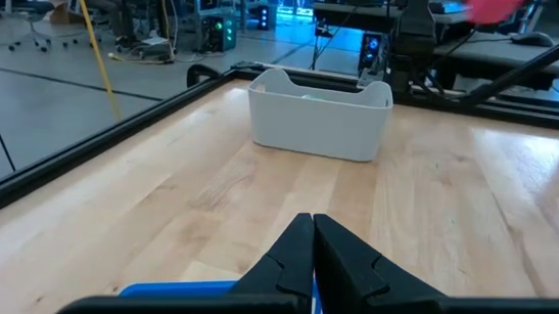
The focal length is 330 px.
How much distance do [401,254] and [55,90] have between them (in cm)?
354.0

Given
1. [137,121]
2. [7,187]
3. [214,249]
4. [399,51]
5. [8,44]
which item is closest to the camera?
[214,249]

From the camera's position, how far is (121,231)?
312 millimetres

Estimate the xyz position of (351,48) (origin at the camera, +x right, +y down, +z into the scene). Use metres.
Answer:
(0.925, -1.398, 4.301)

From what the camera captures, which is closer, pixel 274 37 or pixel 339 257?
pixel 339 257

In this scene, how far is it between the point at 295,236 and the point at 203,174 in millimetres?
339

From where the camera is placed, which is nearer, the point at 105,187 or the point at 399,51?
the point at 105,187

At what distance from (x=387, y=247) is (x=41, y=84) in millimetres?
3759

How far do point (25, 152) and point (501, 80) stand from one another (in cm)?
245.0

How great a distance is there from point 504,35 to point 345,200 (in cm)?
120.3

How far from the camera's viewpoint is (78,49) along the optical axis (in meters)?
4.33

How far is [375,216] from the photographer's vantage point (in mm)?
357

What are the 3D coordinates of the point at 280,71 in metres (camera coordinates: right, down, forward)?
(0.002, -0.141, 0.548)

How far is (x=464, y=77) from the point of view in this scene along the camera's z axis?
0.98 metres

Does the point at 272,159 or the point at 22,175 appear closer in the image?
the point at 22,175

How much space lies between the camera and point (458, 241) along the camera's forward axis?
328mm

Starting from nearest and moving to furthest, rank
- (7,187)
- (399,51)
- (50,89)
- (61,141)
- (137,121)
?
(7,187)
(137,121)
(399,51)
(61,141)
(50,89)

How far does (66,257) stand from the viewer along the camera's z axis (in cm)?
28.1

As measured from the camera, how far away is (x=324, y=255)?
0.09m

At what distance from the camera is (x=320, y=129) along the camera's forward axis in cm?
44.3

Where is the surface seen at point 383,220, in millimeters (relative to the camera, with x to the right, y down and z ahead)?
(112, 68, 352)

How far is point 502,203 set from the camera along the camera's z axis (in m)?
0.39

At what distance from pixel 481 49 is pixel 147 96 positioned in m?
2.71
